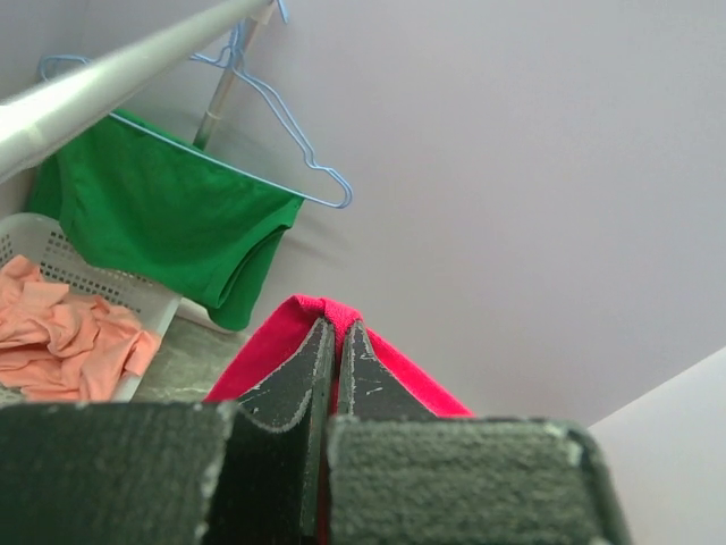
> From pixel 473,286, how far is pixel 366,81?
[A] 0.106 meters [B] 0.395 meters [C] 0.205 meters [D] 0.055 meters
B
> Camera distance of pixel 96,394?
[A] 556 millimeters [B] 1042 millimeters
A
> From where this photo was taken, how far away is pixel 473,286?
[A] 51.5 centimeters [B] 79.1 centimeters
B
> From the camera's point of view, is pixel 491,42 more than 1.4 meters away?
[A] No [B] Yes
A
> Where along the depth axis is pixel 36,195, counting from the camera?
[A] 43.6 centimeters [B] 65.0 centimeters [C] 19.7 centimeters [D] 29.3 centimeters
B
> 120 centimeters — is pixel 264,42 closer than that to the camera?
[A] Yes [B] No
A
